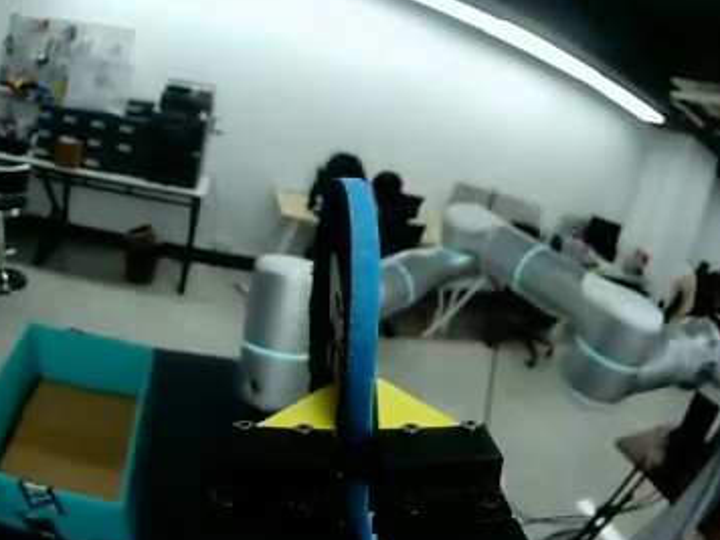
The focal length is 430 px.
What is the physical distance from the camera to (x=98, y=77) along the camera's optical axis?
2226mm

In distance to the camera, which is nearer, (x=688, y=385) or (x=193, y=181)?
(x=688, y=385)

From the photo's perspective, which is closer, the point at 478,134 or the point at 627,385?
the point at 627,385

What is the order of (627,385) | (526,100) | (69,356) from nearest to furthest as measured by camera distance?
(627,385)
(69,356)
(526,100)

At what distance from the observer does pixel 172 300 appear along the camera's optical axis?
2.69 m

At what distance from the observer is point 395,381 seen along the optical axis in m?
2.59

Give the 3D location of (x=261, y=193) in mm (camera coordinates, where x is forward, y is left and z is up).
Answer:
(3268, 775, 596)

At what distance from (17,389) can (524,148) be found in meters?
4.10

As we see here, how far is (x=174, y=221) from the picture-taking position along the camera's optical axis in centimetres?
315.2

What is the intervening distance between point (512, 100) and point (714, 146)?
3.04 meters

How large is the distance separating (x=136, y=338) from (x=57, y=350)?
5.247 feet

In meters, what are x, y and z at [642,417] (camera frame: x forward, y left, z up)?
(2.725, -2.218, -1.246)

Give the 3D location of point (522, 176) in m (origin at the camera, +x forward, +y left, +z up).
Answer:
(3.858, -1.581, 0.875)

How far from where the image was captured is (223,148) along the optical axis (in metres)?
3.04

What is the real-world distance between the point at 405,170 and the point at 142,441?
125.57 inches

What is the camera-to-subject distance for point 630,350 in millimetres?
516

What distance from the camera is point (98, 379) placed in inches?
30.59

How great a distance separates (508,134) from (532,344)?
1.91 m

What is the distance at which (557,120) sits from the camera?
373.5 centimetres

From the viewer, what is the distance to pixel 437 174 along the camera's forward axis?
3617 millimetres

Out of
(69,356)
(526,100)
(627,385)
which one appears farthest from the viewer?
(526,100)

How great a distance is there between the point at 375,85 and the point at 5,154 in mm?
2819

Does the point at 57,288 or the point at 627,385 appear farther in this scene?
the point at 57,288
